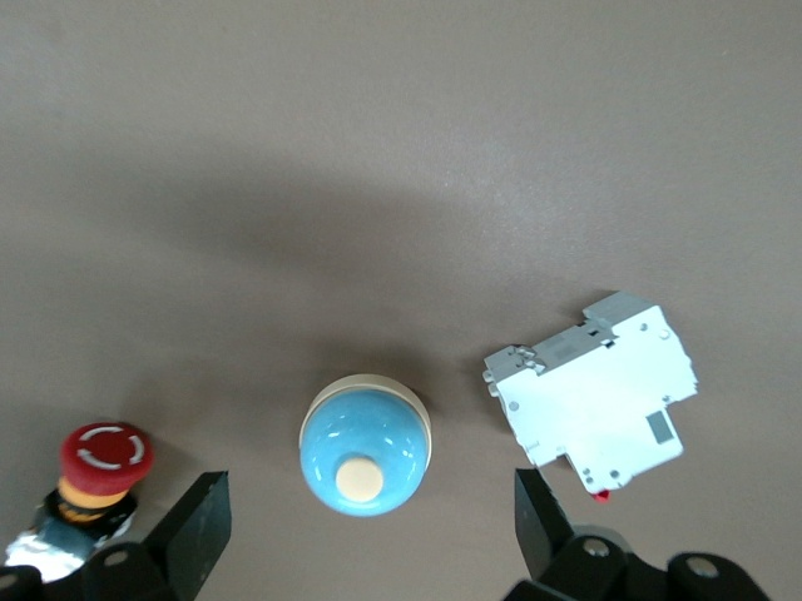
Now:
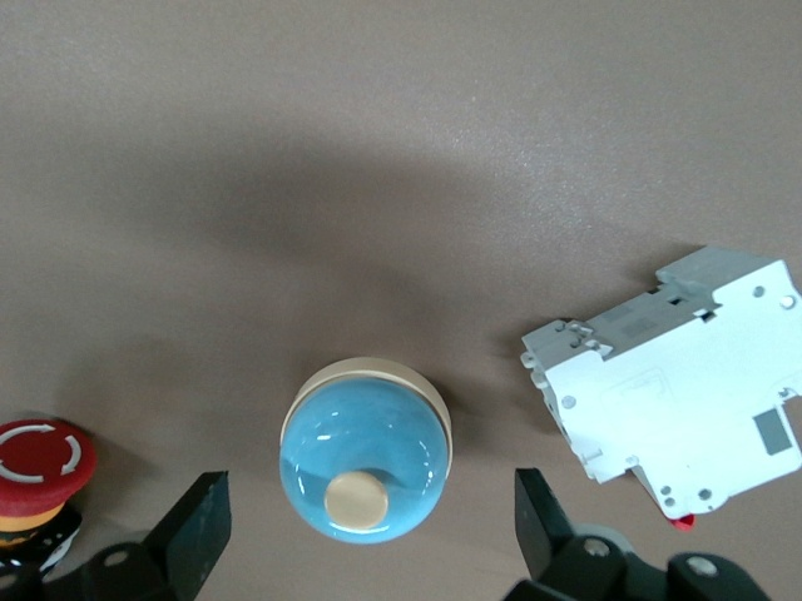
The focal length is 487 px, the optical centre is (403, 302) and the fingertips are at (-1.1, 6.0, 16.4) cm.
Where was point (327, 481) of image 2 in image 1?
[337, 469]
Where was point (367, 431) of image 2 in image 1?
[367, 429]
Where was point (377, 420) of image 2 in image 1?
[375, 421]
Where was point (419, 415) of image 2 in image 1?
[406, 417]
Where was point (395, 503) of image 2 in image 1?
[388, 485]
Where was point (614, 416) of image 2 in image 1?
[546, 416]
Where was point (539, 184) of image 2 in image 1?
[495, 241]
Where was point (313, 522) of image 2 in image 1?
[327, 501]
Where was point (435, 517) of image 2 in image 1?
[418, 494]
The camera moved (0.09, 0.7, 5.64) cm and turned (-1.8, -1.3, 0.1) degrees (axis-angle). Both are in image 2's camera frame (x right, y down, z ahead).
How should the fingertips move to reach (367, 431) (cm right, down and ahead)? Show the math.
Match in image 1: (367, 429)
Lens distortion: small
Corrected for the turn = (367, 429) rotated by (1.8, 1.3, -0.1) degrees = (379, 413)
Parallax in y = 413 − 431 = -18 px
Pixels from centre = 413 − 302 = 111 px
Depth = (focal length × move down − pixels from centre × move ahead) ÷ parallax = (487 × 0.7 − 111 × 5.64) ÷ (-18) = (340.9 − 626.04) ÷ (-18) = -285.14 ÷ (-18) = 15.8 cm
Right of the camera = (x − centre x) × depth ÷ focal length = (367 − 403) × 15.8 ÷ 487 = -1.2 cm
Down from the camera = (y − centre y) × depth ÷ focal length = (431 − 302) × 15.8 ÷ 487 = 4.2 cm
Offset = (right, down, depth) − fingertips = (-1.2, 4.2, 15.8) − (-1.1, 6.0, 16.4) = (-0.1, -1.8, -0.6) cm
Would closing now pinch that exact spot? no
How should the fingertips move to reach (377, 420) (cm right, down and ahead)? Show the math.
Match in image 1: (375, 421)
Lens distortion: small
Corrected for the turn = (375, 421) rotated by (1.8, 1.3, -0.1) degrees = (386, 405)
Parallax in y = 405 − 420 = -15 px
Pixels from centre = 405 − 302 = 103 px
Depth = (focal length × move down − pixels from centre × move ahead) ÷ parallax = (487 × 0.7 − 103 × 5.64) ÷ (-15) = (340.9 − 580.92) ÷ (-15) = -240.02 ÷ (-15) = 16.0 cm
Right of the camera = (x − centre x) × depth ÷ focal length = (377 − 403) × 16.0 ÷ 487 = -0.9 cm
Down from the camera = (y − centre y) × depth ÷ focal length = (420 − 302) × 16.0 ÷ 487 = 3.9 cm
Offset = (right, down, depth) − fingertips = (-0.9, 3.9, 16.0) − (-1.1, 6.0, 16.4) = (0.2, -2.1, -0.4) cm
Would closing now pinch that exact spot? no
